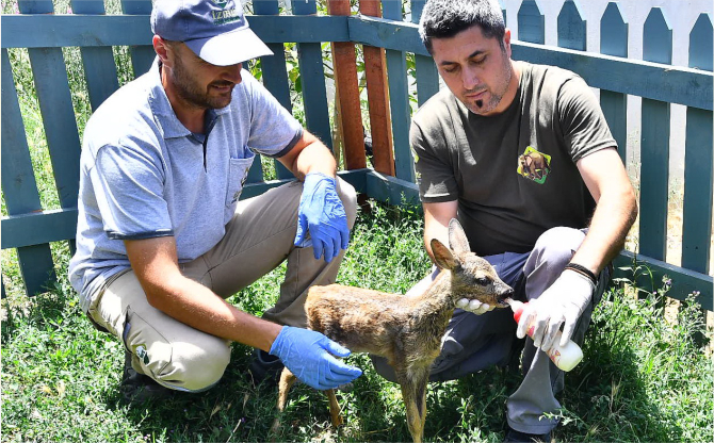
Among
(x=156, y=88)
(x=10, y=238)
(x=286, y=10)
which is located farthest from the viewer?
(x=286, y=10)

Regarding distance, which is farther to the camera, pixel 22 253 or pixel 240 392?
pixel 22 253

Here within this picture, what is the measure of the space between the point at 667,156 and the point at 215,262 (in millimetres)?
2641

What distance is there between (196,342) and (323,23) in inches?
122

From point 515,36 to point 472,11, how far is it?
4.90 feet

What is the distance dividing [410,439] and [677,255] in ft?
10.2

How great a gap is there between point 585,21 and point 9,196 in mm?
3941

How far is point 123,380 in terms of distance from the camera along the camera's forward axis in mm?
4469

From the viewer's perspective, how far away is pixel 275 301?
201 inches

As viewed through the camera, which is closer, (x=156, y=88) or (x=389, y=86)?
(x=156, y=88)

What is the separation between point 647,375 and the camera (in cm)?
411

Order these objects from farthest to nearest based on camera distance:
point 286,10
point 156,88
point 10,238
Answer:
1. point 286,10
2. point 10,238
3. point 156,88

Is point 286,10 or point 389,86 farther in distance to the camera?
point 286,10

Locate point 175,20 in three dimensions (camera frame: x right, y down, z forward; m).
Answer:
(-0.87, -0.96, 3.79)

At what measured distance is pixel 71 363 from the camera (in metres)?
4.65

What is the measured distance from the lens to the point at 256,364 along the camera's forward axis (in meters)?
4.47

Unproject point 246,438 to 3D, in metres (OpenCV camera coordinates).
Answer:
(-0.57, 1.12, 4.09)

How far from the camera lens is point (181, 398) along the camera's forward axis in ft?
14.3

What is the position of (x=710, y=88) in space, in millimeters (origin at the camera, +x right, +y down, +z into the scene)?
(1848, -694, 4156)

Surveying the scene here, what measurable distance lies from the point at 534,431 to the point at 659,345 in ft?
3.48

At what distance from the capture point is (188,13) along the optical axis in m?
3.78

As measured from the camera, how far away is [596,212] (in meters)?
3.68

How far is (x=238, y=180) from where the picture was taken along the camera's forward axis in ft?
14.7
